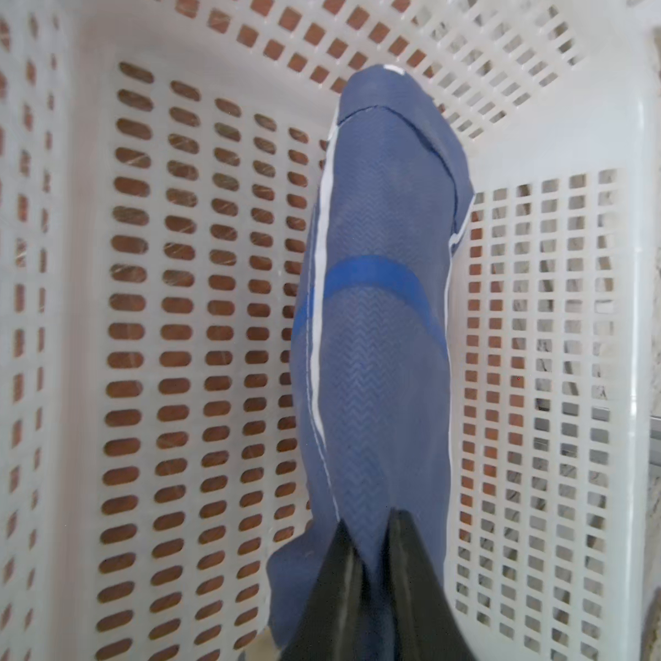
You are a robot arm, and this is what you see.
Give me the side offset to the white basket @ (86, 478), measured from the fingertips.
(A) right 10.2 cm
(B) left 10.2 cm
B

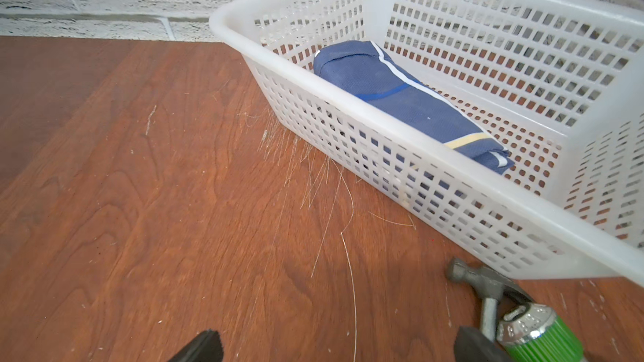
Give me the side offset to the white basket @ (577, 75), measured from the fingertips.
(A) left 22.8 cm
(B) right 22.8 cm
B

